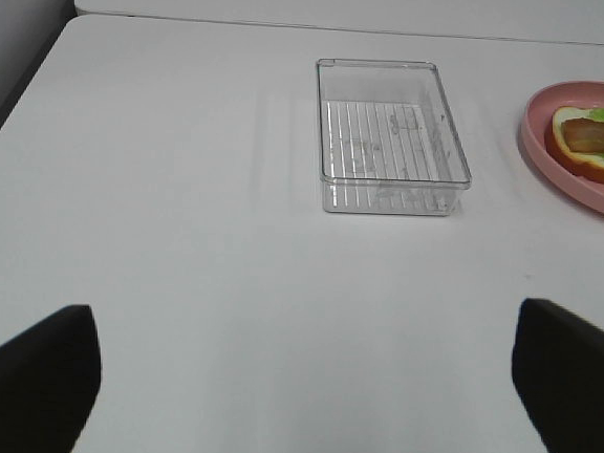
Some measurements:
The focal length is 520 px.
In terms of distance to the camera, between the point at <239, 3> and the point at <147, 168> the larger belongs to the point at <239, 3>.
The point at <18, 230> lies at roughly 44.2 cm from the camera.
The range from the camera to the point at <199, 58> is 62.5 cm.
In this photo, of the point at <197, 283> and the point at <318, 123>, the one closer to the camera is the point at <197, 283>.
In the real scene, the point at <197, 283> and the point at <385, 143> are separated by 25.4 cm, point to point.
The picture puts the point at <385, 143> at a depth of 54.8 cm.
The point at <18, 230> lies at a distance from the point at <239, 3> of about 44.2 cm.
